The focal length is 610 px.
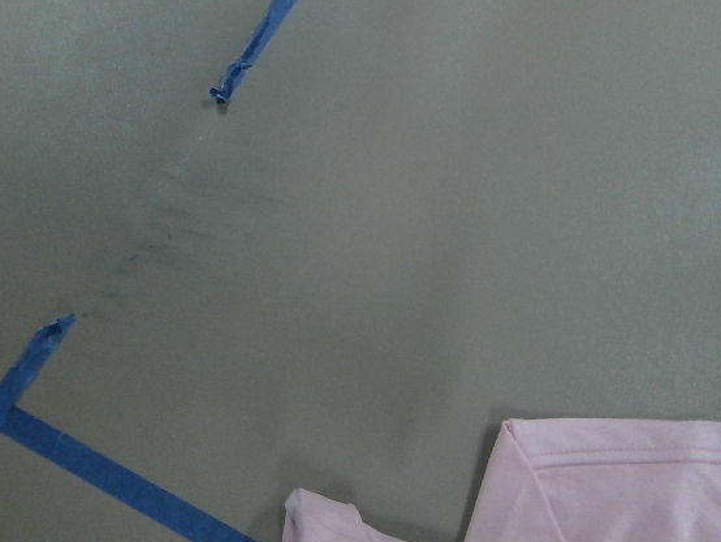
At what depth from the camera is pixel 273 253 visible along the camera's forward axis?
243 mm

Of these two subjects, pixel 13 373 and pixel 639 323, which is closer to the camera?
pixel 13 373

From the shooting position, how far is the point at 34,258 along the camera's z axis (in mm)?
237

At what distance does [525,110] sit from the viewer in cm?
27.3

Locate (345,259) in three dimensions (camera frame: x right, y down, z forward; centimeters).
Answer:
(-0.6, -0.4, 24.4)

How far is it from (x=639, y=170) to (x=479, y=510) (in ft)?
0.525

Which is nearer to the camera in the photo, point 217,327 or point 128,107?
point 217,327

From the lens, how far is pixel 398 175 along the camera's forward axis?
25.8cm

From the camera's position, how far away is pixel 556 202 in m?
0.259

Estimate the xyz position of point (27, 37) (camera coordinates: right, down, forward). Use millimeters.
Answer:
(-150, -106, 270)

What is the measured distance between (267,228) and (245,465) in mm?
92

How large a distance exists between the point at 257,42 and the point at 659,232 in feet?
0.643

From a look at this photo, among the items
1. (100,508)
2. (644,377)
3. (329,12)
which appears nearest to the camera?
(100,508)

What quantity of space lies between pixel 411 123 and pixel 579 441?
0.147 meters

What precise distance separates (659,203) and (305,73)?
16.5 cm

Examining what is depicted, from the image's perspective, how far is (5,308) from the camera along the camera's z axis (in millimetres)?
230

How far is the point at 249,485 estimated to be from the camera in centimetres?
21.5

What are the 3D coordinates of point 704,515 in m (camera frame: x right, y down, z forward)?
(0.124, 0.088, 0.221)

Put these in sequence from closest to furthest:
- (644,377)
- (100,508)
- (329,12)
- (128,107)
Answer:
1. (100,508)
2. (644,377)
3. (128,107)
4. (329,12)

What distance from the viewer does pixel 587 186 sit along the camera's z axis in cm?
26.2

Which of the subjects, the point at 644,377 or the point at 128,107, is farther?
the point at 128,107

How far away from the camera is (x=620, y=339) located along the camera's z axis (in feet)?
0.791

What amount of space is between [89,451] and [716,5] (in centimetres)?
34.7
